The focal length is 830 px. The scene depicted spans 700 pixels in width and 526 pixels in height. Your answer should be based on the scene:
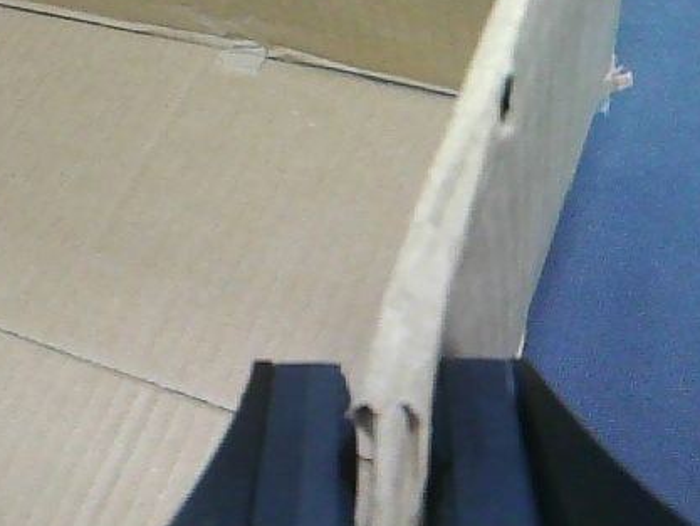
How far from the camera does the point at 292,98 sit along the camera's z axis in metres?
0.35

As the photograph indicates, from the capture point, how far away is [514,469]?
88 mm

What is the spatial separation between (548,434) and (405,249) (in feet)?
0.09

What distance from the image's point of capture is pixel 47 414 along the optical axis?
0.984 feet

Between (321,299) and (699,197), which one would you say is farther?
(699,197)

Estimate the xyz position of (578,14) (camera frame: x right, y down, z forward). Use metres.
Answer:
(0.047, -0.051, 0.165)

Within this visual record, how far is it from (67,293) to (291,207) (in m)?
0.09

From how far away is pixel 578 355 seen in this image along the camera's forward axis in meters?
0.43

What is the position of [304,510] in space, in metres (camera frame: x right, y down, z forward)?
(-0.004, 0.024, 0.083)

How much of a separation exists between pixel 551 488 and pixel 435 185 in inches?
1.55

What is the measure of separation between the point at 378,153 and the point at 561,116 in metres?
0.15

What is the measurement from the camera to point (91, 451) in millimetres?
292

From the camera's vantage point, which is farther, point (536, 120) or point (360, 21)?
point (360, 21)

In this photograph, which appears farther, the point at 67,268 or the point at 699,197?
the point at 699,197

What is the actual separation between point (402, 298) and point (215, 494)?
1.19 inches

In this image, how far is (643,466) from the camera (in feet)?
1.38

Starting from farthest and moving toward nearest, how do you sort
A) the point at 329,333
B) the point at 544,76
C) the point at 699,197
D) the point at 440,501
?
1. the point at 699,197
2. the point at 329,333
3. the point at 544,76
4. the point at 440,501

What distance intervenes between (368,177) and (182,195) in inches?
2.97

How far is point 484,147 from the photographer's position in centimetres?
10.5

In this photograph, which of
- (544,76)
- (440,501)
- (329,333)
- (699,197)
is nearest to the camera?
(440,501)

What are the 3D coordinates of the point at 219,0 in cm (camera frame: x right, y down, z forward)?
(-5.4, -10.8, 33.6)

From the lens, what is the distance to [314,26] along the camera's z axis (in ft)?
1.08

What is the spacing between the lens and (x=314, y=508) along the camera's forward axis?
8.3cm
